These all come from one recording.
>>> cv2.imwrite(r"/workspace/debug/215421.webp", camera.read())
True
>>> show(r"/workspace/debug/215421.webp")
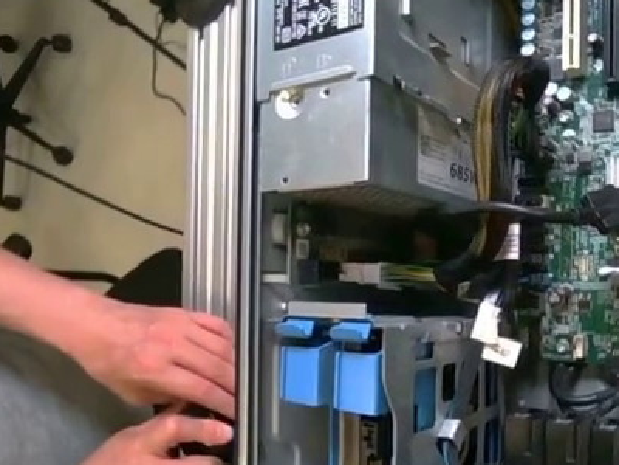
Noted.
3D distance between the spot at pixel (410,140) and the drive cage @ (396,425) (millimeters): 129
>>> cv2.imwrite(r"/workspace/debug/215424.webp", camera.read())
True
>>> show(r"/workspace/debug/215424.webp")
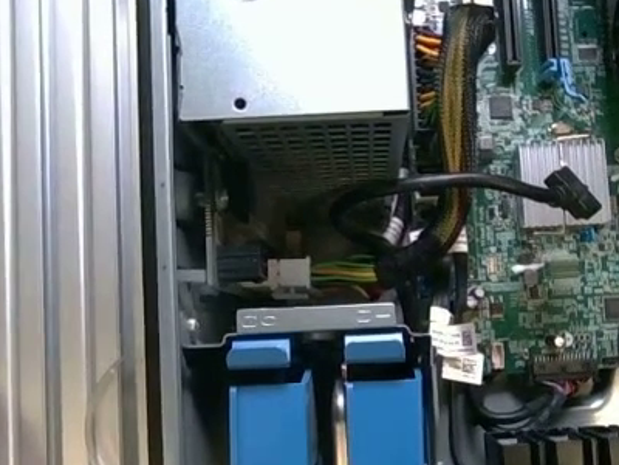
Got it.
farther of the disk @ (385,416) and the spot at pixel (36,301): spot at pixel (36,301)
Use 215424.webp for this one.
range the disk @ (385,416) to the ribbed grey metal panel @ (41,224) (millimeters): 261
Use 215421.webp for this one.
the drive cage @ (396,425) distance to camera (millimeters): 258
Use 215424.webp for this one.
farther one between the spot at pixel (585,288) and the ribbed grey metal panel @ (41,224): ribbed grey metal panel @ (41,224)
